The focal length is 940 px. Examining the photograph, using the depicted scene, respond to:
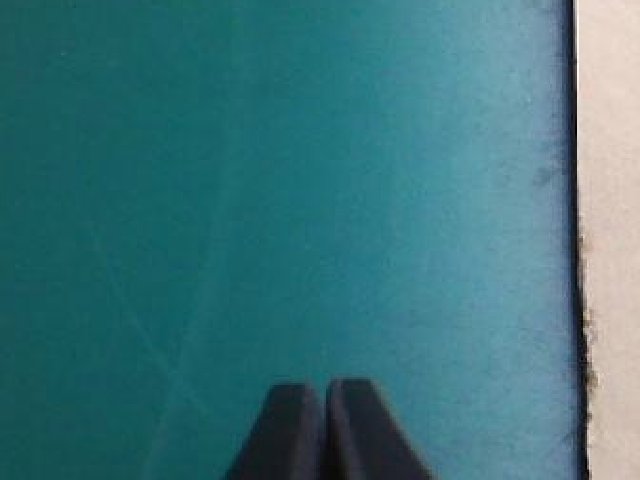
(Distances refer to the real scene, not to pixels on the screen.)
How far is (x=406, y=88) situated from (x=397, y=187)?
43 millimetres

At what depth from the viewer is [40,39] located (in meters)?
0.386

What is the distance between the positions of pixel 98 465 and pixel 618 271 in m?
0.184

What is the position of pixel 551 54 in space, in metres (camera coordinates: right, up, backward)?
(0.088, 0.071, -0.358)

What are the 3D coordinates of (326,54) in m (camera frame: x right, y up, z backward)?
(0.003, 0.073, -0.368)

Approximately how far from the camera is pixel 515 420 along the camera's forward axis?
0.303 metres

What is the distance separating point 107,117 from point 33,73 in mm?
40

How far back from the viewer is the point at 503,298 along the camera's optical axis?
0.320m

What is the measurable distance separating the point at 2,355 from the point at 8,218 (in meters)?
0.054

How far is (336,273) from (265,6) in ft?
0.402

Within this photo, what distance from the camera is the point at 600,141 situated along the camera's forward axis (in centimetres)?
33.9

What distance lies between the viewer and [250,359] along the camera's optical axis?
12.60 inches

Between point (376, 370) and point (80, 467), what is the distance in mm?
101

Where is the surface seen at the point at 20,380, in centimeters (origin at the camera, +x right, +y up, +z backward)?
(-10.3, -4.8, -32.5)

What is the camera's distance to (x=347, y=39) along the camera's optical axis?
1.213ft

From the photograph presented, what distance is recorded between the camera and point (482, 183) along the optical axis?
1.108ft

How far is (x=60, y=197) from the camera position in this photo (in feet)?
1.159

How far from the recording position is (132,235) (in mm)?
344
